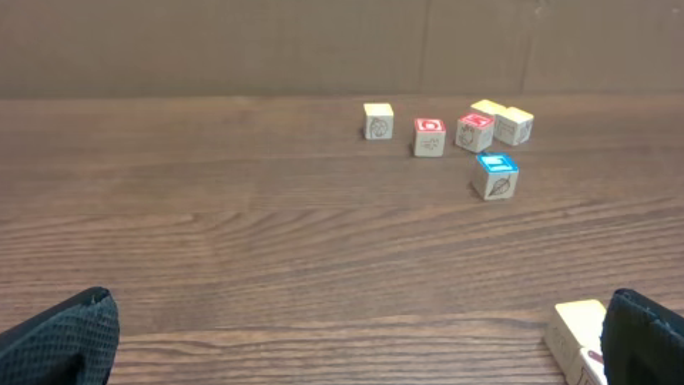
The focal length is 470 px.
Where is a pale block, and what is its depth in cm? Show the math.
Position in the image: (496, 173)
Edges: (473, 176), (517, 176)
Span in the image = 517 − 473 = 44 px
True span ≈ 3.8 cm
Distance from the camera = focal length × true span ÷ span in the image = 470 × 3.8 ÷ 44 = 40.6 cm
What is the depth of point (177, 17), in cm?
55.9
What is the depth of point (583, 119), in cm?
57.9
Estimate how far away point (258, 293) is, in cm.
31.5
